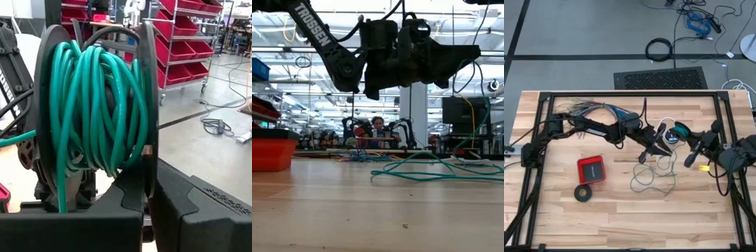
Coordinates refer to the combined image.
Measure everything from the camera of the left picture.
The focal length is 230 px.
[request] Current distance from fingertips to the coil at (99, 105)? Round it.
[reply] 4 cm
